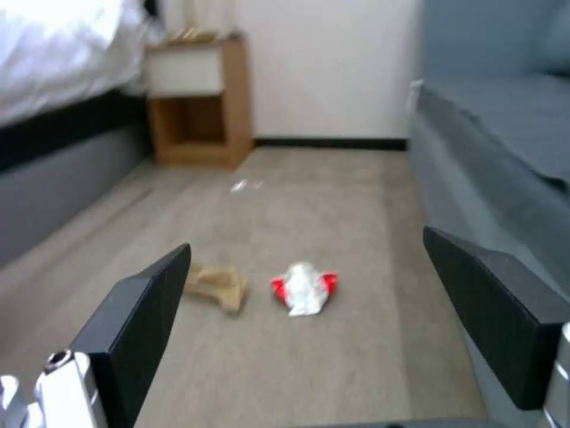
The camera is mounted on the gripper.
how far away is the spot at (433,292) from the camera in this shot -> 67.7 cm
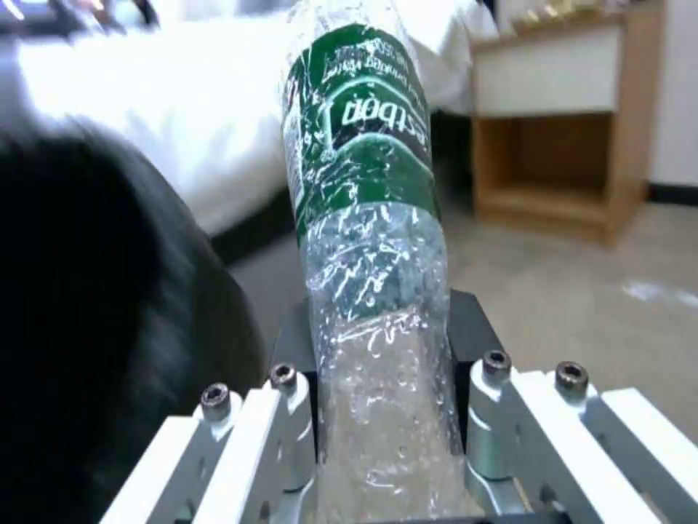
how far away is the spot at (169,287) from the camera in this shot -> 22.4 cm
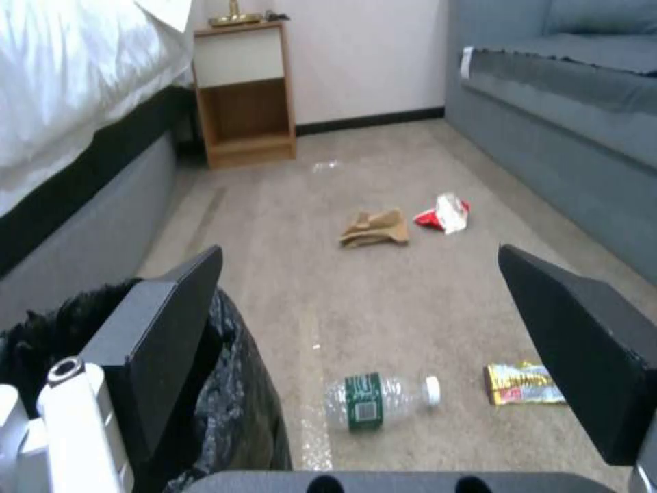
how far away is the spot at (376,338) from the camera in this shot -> 66.5 cm
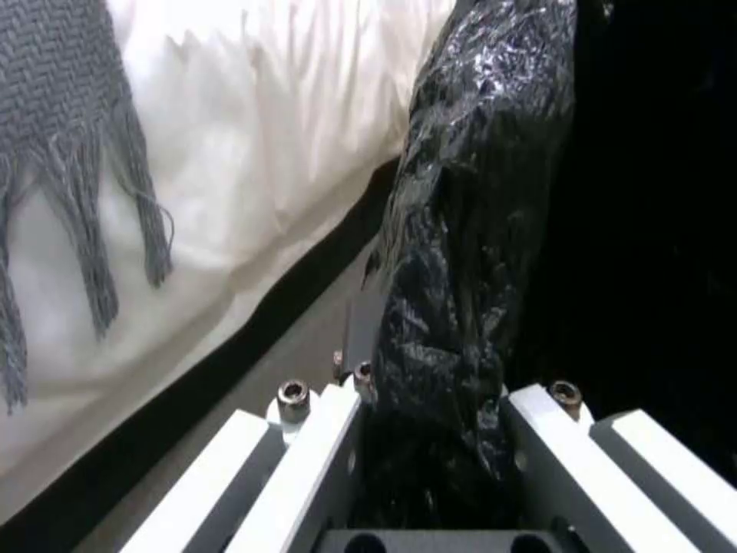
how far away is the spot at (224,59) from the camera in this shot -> 32.8 cm
